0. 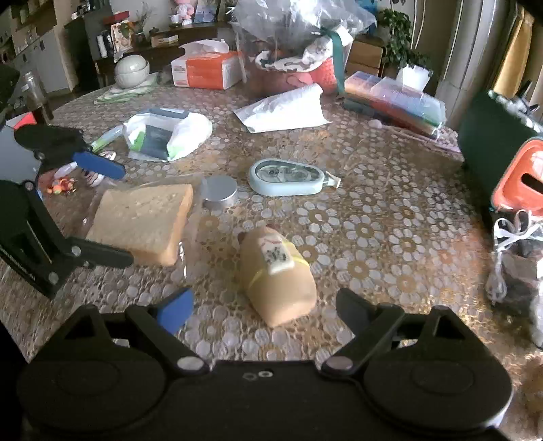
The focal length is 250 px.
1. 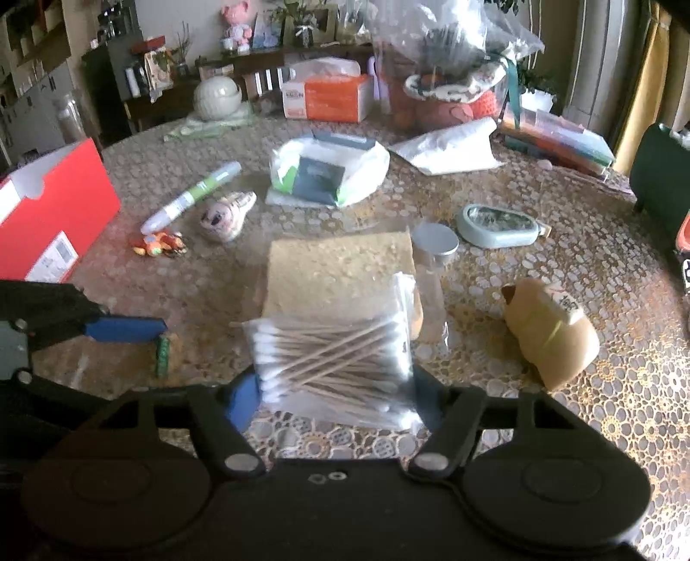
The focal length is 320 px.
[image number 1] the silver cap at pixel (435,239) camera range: 0.247 meters
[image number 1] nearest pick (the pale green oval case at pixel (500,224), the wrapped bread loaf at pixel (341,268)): the wrapped bread loaf
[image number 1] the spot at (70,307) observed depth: 0.144 meters
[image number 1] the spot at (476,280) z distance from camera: 0.235 meters
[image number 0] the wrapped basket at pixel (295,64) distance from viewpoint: 0.330 meters
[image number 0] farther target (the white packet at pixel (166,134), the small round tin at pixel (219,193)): the white packet
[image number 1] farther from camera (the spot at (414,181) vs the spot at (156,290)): the spot at (414,181)
